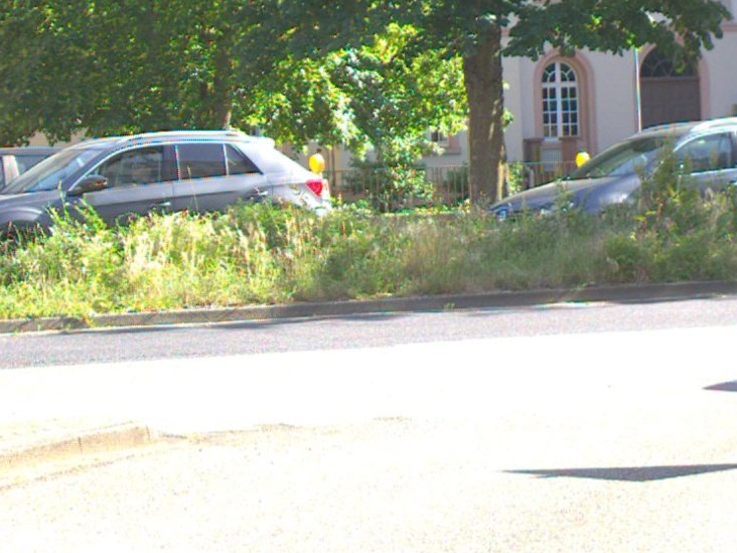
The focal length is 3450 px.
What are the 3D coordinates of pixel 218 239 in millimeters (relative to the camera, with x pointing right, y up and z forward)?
(-1265, 313, 29136)

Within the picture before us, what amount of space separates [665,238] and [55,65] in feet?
99.7

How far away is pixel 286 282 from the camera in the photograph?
2875 centimetres

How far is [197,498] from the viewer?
48.5 feet

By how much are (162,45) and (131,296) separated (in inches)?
1247

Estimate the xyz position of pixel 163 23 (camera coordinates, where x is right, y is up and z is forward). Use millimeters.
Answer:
(-3443, 4216, 57876)

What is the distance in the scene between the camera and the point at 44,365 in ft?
79.6

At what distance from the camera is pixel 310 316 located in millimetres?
28326

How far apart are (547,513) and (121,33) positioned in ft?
143

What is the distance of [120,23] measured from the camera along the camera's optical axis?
57.7 metres

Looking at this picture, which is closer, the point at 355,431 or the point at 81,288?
the point at 355,431

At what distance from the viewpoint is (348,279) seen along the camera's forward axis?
2901 cm

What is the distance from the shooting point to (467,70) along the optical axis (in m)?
58.9

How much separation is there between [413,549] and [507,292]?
53.9ft

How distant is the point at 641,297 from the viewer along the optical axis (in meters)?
29.9

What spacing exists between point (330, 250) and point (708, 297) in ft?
11.3

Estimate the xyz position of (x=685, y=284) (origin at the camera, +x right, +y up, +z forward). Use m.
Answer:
(2.77, -0.07, 30.23)

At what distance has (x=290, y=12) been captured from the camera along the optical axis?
53.3 metres

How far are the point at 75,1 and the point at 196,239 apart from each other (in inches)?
1275
